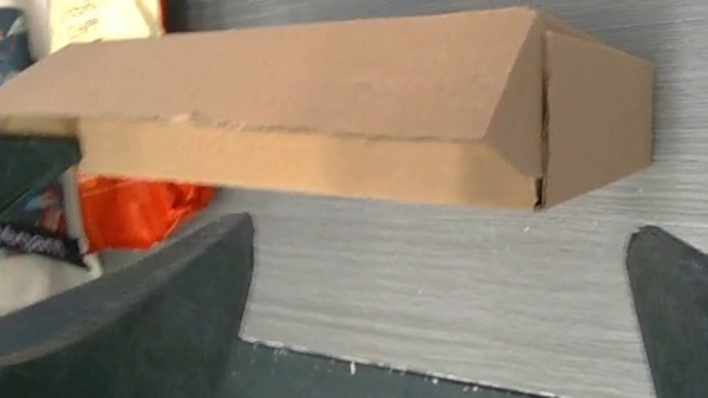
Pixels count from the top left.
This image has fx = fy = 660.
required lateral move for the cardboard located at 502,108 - right
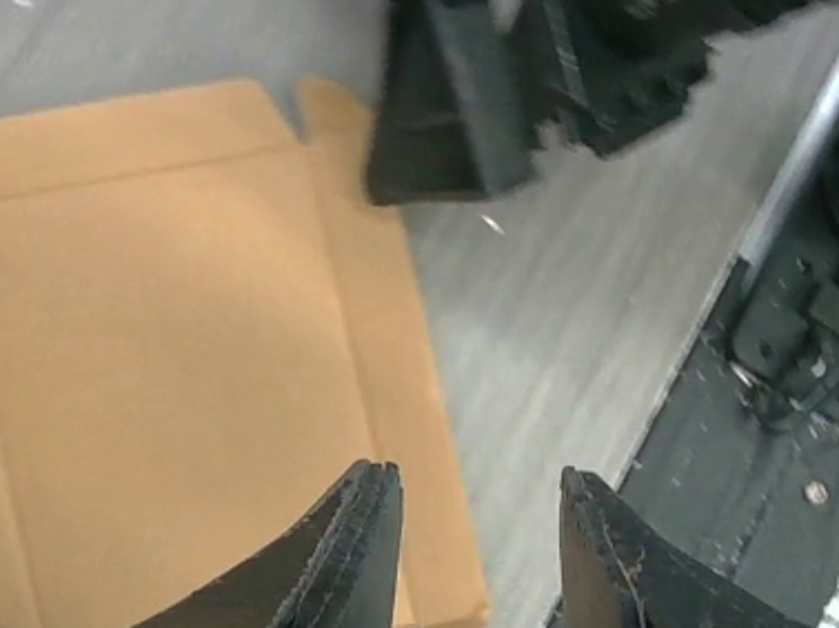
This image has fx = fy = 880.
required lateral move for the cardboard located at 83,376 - left
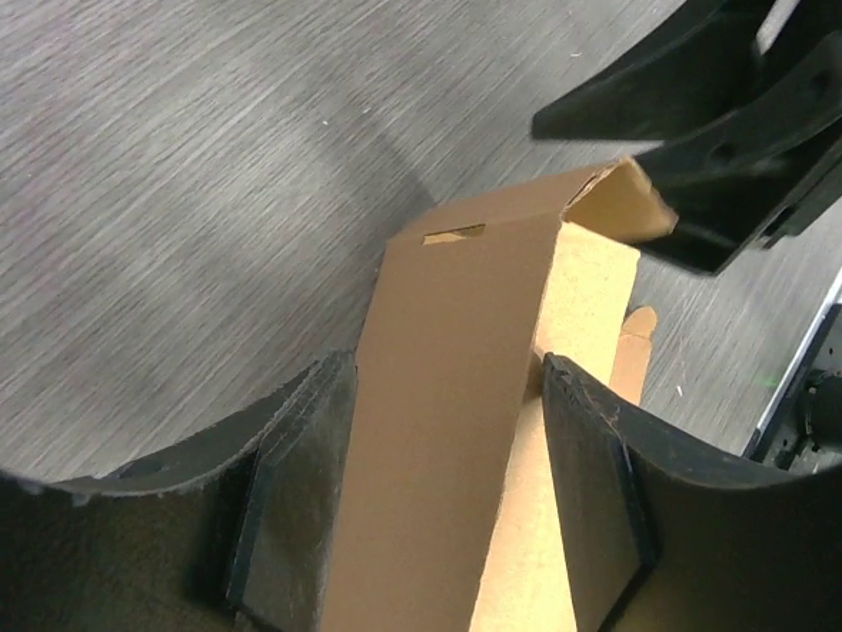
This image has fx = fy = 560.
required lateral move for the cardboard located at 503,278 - right
